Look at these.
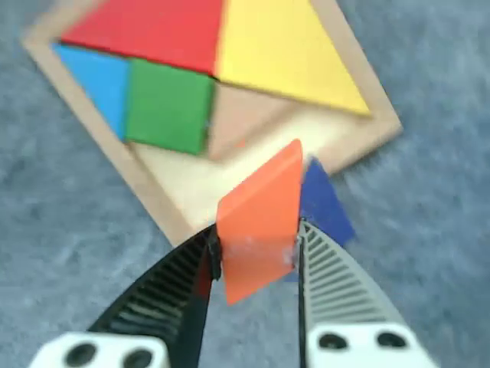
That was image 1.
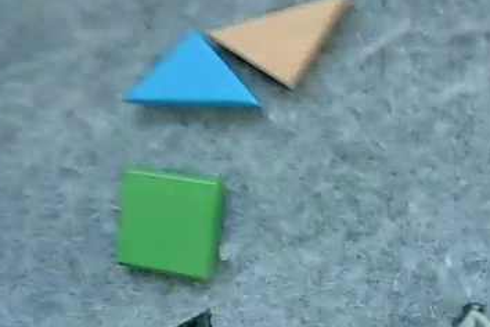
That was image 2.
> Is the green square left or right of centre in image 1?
Left
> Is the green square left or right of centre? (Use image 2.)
Left
